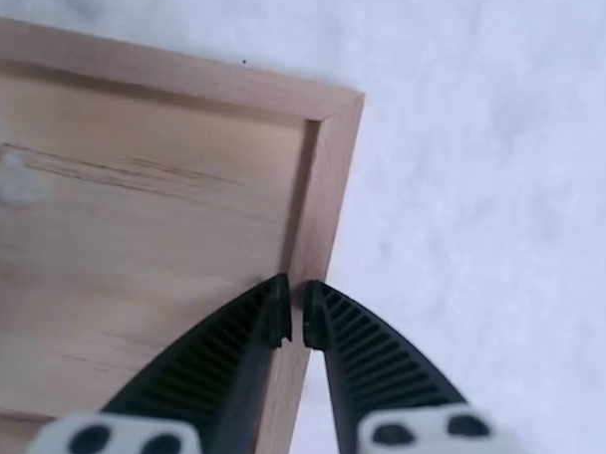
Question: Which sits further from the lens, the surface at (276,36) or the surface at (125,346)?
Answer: The surface at (125,346)

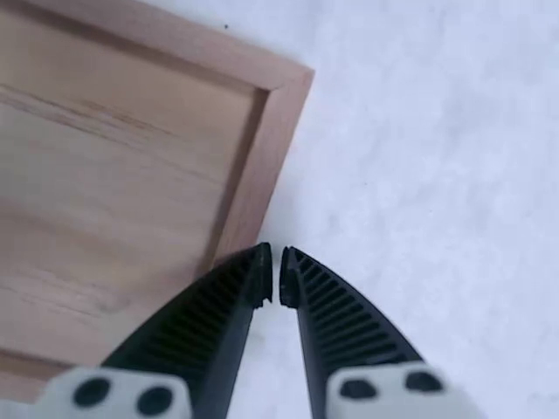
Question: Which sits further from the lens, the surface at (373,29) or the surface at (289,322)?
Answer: The surface at (289,322)

